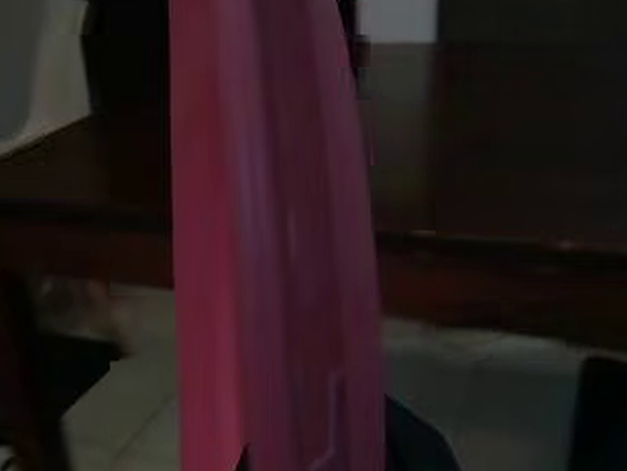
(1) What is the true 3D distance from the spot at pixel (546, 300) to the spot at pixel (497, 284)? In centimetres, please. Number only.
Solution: 2.8
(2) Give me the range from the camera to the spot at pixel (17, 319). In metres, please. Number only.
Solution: 0.671
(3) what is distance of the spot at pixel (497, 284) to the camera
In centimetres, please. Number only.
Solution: 48.3
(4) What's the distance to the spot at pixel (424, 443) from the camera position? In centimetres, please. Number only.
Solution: 8.5
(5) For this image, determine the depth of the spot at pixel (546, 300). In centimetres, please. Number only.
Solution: 47.7
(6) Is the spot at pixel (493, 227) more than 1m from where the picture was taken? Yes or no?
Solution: No.
